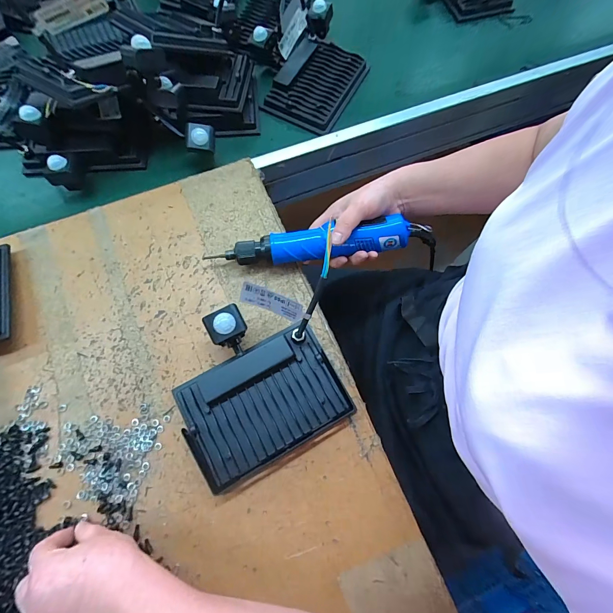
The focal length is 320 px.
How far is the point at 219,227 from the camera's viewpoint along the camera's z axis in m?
0.44

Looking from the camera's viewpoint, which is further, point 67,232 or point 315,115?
point 315,115

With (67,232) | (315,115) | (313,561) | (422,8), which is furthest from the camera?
(422,8)

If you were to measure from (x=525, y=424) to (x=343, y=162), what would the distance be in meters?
0.52

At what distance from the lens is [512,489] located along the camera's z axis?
213mm

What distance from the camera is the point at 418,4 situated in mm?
644

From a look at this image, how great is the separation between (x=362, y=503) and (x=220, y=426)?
0.599 ft

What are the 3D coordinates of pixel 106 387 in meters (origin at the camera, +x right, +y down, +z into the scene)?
(-0.242, 0.098, 0.382)

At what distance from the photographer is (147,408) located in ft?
1.24

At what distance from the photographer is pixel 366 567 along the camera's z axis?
1.111 ft

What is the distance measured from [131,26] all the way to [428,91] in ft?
1.74

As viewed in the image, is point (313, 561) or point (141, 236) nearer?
point (313, 561)

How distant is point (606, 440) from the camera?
0.17 meters

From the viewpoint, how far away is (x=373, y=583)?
33.3cm

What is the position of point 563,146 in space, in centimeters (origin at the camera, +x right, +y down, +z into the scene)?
(20.9, -13.0, 25.7)

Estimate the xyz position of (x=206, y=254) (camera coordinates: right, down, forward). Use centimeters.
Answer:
(-13.7, -7.2, 43.5)

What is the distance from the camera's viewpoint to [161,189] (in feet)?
1.51

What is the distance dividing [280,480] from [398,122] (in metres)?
0.58

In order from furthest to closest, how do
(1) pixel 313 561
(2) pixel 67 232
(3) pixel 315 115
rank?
(3) pixel 315 115 > (2) pixel 67 232 > (1) pixel 313 561

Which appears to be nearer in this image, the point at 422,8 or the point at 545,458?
the point at 545,458

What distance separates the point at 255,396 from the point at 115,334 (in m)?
0.20

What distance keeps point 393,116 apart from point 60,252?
1.837ft

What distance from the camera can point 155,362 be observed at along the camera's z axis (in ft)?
1.29
